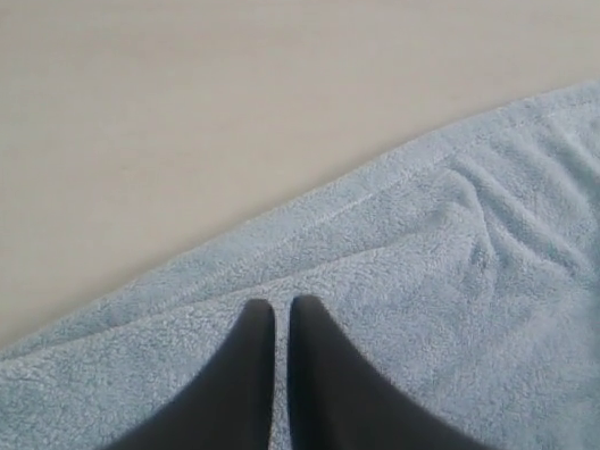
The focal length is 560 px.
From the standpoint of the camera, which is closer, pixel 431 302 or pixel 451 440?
pixel 451 440

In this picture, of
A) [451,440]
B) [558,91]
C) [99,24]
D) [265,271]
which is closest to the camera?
[451,440]

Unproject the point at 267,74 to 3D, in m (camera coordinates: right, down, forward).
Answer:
(-0.024, -0.113, 0.417)

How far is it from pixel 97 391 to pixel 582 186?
0.381 m

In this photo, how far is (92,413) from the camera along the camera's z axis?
0.876 ft

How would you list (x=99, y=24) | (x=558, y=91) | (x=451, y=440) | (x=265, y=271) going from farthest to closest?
(x=558, y=91) > (x=99, y=24) > (x=265, y=271) > (x=451, y=440)

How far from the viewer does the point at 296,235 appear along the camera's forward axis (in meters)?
0.349

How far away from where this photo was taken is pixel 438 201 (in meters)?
0.398

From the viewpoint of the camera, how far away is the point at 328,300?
329mm

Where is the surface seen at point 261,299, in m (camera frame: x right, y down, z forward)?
(-0.021, 0.041, 0.309)

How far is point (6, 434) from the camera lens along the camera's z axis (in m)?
0.252

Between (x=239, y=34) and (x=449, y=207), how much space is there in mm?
206

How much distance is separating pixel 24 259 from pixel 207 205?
106mm

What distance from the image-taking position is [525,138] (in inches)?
18.08

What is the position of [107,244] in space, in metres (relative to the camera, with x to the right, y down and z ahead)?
(-0.109, 0.011, 0.314)

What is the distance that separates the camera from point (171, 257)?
321 millimetres

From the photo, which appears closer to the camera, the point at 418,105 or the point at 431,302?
the point at 431,302

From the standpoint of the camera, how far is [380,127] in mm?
421

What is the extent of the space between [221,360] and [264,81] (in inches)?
13.73

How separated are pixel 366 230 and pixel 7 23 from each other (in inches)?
11.01

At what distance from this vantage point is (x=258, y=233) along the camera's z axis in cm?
34.3

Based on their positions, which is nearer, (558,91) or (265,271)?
(265,271)

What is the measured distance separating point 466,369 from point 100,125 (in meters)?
0.272
